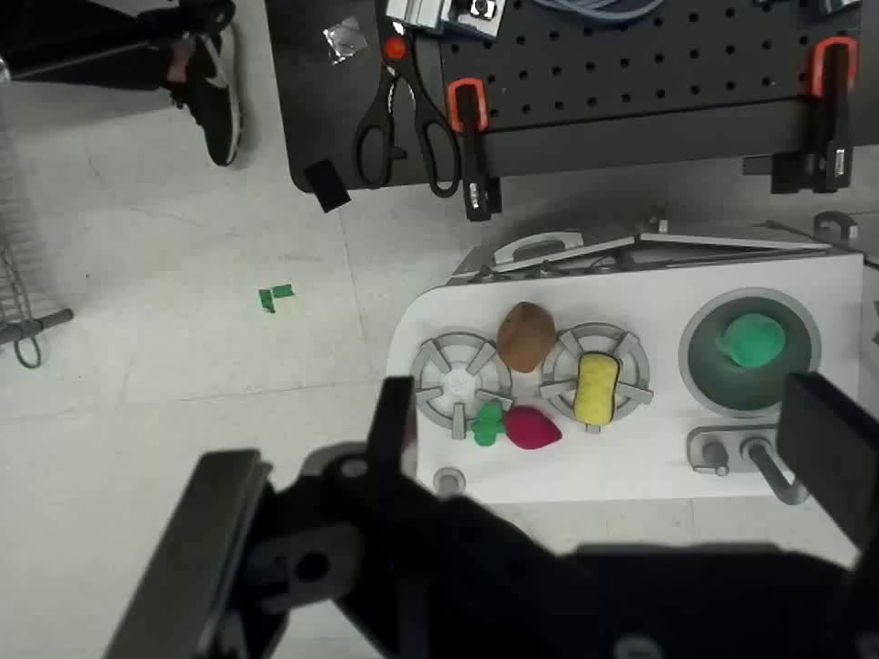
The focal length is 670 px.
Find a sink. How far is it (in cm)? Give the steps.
Pixel: (749, 403)
Opposite edges: (698, 400), (796, 300)
Size in the image = sqrt((796 - 698)^2 + (400 - 300)^2) = 140 px
Physical size: about 16.3 cm
Depth = focal length * physical size / size in the image = 670 * 16.3 / 140 = 78.0 cm
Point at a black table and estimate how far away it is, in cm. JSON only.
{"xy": [610, 151], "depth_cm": 67.4}
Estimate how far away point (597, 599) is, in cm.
7.7
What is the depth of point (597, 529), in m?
1.390
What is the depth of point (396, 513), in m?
0.096
